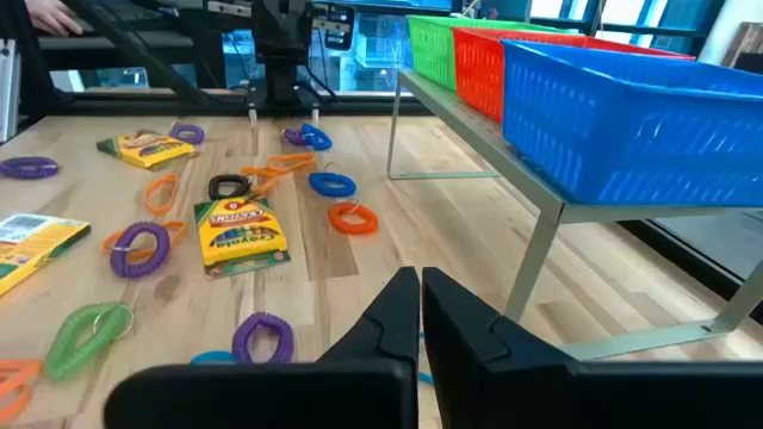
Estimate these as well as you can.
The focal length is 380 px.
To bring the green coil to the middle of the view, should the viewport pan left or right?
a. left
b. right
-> a. left
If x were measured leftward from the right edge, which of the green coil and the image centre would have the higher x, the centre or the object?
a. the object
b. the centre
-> a. the object
